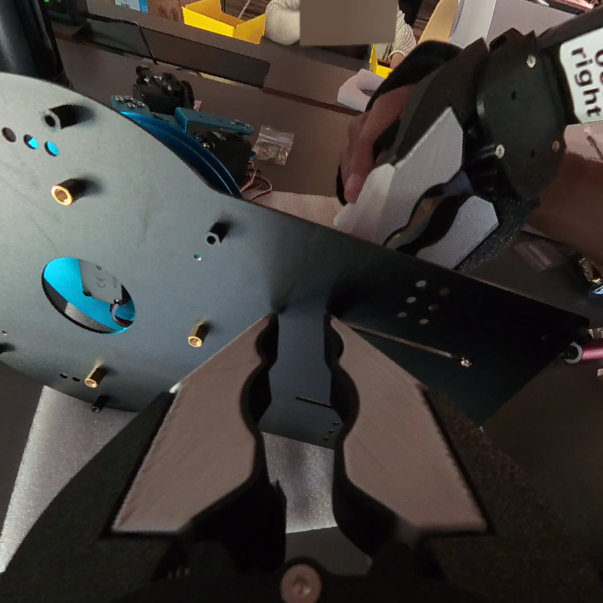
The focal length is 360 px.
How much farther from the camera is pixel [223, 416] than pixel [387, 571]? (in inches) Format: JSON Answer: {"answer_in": 1.3}
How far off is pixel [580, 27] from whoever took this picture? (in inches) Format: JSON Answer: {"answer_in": 7.0}
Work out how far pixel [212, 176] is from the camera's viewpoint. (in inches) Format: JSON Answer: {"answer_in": 7.0}
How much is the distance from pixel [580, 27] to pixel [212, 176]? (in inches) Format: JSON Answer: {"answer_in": 6.9}
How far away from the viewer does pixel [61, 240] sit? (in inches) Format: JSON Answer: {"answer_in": 5.6}
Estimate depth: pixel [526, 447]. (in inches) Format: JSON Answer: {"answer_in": 9.7}
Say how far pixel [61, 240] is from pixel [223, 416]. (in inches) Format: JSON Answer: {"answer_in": 4.2}
